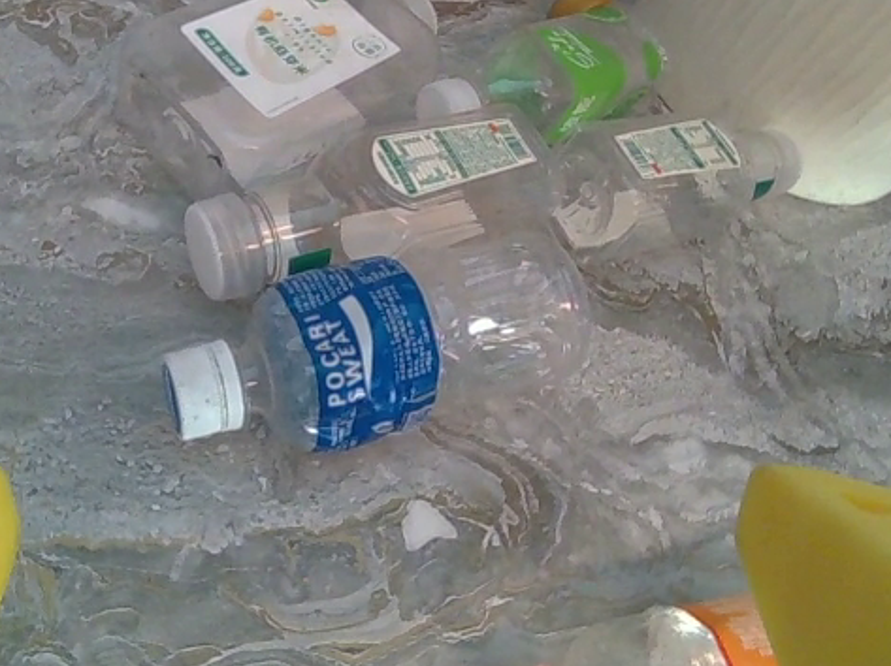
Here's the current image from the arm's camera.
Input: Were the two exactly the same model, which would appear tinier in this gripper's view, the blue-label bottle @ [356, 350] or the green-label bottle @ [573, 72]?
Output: the green-label bottle
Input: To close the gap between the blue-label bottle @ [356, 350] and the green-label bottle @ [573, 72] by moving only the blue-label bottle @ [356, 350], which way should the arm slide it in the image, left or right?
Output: right
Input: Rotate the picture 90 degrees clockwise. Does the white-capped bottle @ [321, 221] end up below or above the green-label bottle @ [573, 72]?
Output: above
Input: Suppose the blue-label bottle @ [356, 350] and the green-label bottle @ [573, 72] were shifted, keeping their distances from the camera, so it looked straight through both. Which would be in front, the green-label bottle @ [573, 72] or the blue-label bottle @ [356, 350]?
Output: the blue-label bottle
